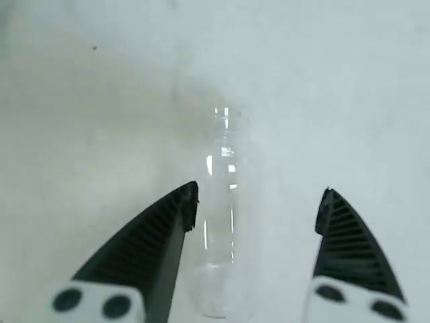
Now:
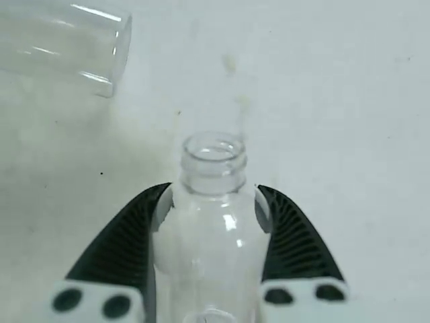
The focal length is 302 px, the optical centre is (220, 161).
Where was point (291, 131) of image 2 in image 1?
[245, 91]
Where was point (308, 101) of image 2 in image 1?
[276, 54]
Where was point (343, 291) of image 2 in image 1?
on the gripper
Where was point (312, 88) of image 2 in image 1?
[286, 36]
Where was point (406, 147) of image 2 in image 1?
[395, 136]
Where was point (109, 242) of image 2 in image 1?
on the gripper
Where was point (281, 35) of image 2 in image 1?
out of view
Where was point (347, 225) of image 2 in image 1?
[289, 210]
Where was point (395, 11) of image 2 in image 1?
out of view
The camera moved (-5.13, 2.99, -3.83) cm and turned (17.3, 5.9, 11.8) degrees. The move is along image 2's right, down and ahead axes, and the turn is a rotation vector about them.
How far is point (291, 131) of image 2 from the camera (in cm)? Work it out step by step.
Match in image 1: (245, 91)
Lens distortion: small
Corrected for the turn = (245, 91) rotated by (-17.3, -5.9, -11.8) degrees = (208, 183)
Disparity in x = 208 - 291 = -83 px
Pixels from centre = 208 - 220 = -12 px
Depth = (focal length * move right - pixels from centre * move ahead) / disparity = (302 * (-5.13) - (-12) * (-3.83)) / (-83) = (-1549.26 - 45.96) / (-83) = -1595.22 / (-83) = 19.2 cm
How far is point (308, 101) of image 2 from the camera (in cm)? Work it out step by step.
Match in image 1: (276, 54)
Lens distortion: small
Corrected for the turn = (276, 54) rotated by (-17.3, -5.9, -11.8) degrees = (230, 144)
Disparity in x = 230 - 308 = -78 px
Pixels from centre = 230 - 220 = 10 px
Depth = (focal length * move right - pixels from centre * move ahead) / disparity = (302 * (-5.13) - 10 * (-3.83)) / (-78) = (-1549.26 - (-38.3)) / (-78) = -1510.96 / (-78) = 19.4 cm
